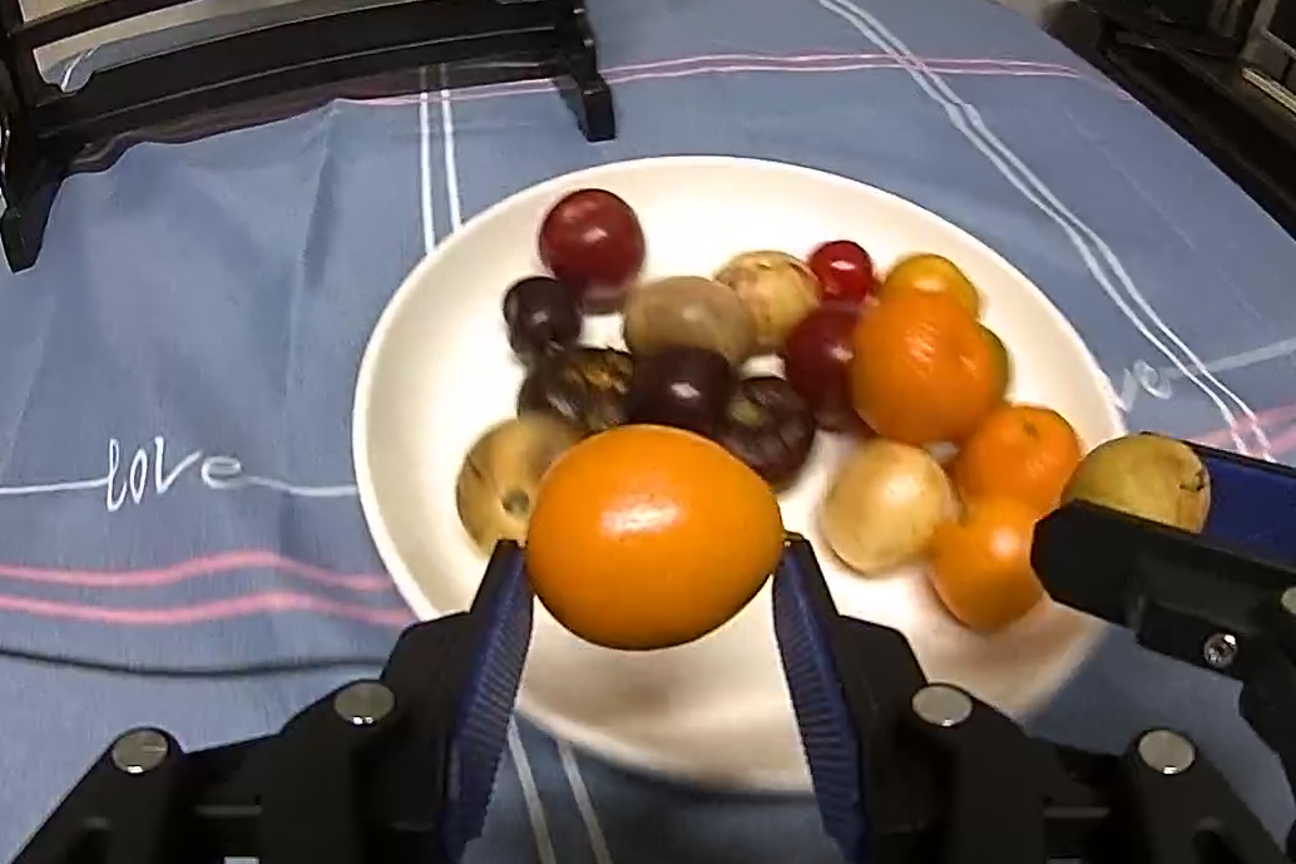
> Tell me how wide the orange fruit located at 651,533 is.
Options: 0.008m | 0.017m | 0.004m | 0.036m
0.036m
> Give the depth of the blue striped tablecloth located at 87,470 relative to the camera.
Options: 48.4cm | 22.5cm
22.5cm
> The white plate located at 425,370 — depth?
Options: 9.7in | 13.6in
9.7in
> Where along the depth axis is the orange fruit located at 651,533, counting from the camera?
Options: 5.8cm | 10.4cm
10.4cm
